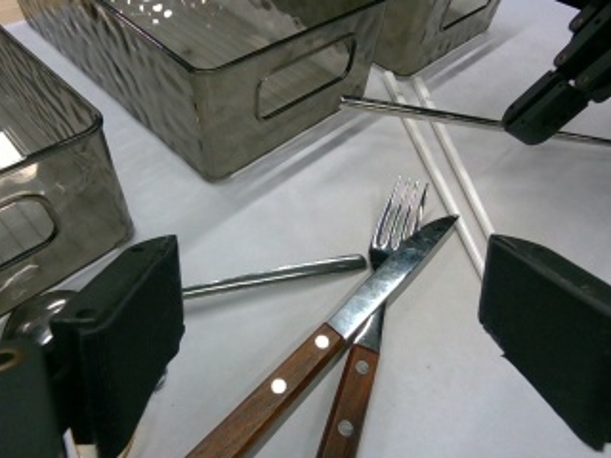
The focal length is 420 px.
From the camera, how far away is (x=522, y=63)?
0.376 metres

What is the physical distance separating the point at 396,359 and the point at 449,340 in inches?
1.18

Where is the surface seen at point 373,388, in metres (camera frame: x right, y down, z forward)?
(0.030, 0.072, 0.186)

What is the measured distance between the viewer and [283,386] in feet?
0.568

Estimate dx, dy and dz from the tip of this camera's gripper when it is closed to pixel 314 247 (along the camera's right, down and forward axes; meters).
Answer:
(-0.003, 0.003, 0.117)

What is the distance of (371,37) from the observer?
27.3 centimetres

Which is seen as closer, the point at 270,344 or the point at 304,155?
the point at 270,344

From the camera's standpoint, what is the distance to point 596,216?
266mm

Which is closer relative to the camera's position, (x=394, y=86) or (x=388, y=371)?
(x=388, y=371)

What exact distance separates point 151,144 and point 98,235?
8.9 cm

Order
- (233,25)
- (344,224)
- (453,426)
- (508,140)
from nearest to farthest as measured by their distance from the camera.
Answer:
(453,426) → (344,224) → (508,140) → (233,25)

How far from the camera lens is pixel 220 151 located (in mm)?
234

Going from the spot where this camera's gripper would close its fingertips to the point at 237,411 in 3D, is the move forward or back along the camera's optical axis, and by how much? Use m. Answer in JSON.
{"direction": "forward", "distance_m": 0.052}

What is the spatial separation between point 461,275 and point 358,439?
10.8cm

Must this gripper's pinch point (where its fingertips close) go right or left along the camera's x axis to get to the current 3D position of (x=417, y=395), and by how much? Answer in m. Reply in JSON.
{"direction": "right", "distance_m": 0.042}

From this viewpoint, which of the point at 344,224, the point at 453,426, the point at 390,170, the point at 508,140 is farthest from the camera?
the point at 508,140

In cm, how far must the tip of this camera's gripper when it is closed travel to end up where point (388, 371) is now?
10.2

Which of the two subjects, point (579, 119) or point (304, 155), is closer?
point (304, 155)

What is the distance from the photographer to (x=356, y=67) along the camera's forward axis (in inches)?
11.16

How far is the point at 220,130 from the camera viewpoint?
0.223 meters

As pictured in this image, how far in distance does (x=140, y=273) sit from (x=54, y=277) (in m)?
0.147

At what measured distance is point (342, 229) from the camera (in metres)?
0.240

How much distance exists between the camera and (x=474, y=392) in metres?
0.190

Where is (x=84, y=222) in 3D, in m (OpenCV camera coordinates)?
(-0.101, -0.003, 0.188)

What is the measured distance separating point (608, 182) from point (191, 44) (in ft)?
1.084

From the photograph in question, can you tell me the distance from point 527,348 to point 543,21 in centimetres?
47.1

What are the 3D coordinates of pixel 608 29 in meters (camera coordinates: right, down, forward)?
(0.168, -0.111, 0.231)
